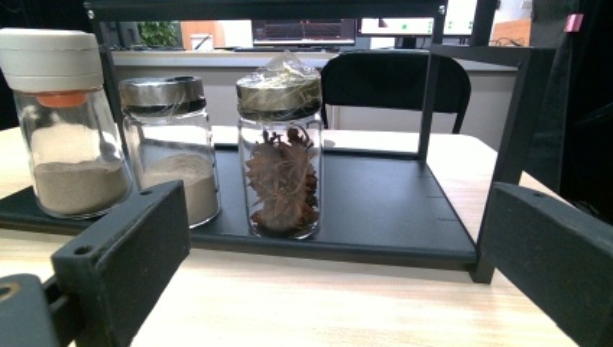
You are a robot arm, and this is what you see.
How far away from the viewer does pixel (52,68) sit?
22.4 cm, roughly.
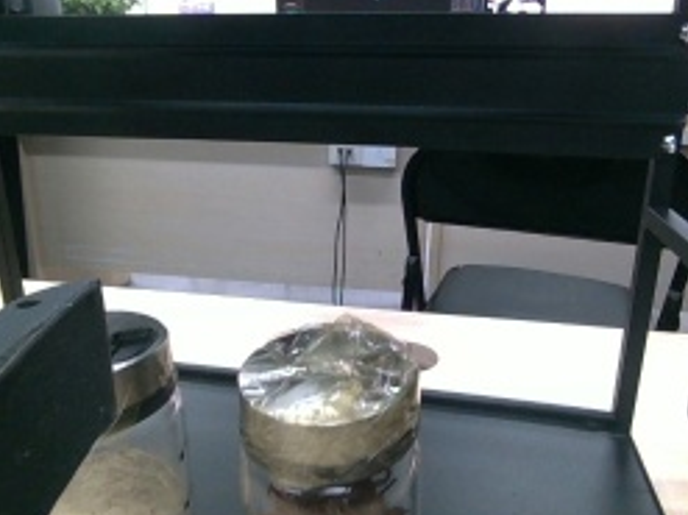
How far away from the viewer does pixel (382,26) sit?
28.6 cm, roughly.
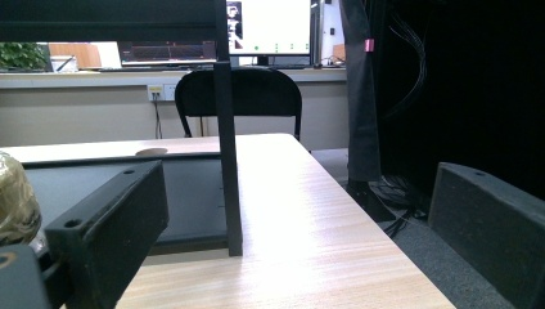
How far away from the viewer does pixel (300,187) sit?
29.8 cm, roughly.
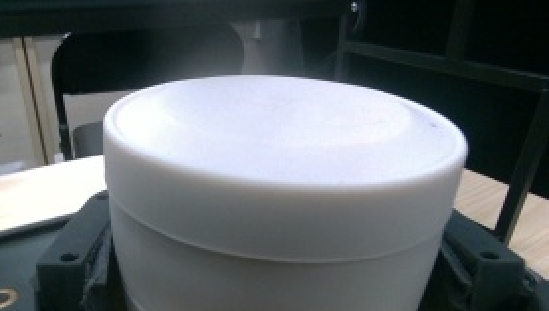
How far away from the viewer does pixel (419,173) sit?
5.9 cm, roughly.
